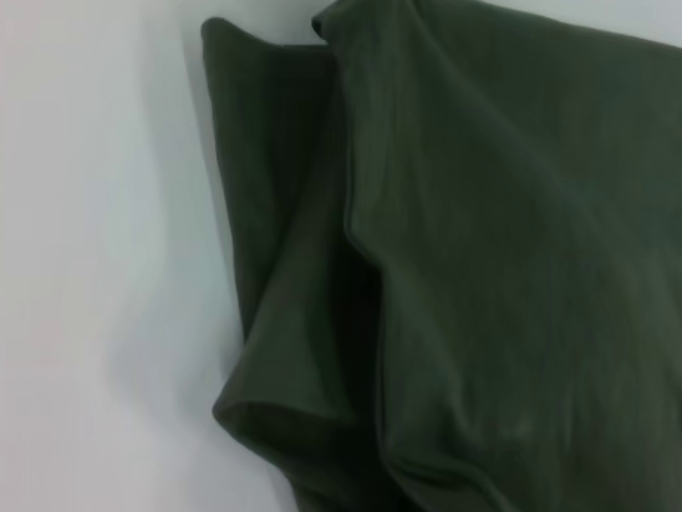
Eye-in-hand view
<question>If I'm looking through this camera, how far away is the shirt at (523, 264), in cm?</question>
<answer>Close to 23.2cm.</answer>
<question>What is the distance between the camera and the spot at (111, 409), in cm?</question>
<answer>Depth: 19.4cm.</answer>
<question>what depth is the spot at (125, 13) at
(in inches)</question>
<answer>9.0in.</answer>
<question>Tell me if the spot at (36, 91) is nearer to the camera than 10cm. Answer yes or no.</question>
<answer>No.</answer>
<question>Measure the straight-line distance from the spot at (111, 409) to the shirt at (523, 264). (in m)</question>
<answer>Around 0.125m.</answer>
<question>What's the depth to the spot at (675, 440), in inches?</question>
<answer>It's 9.8in away.</answer>
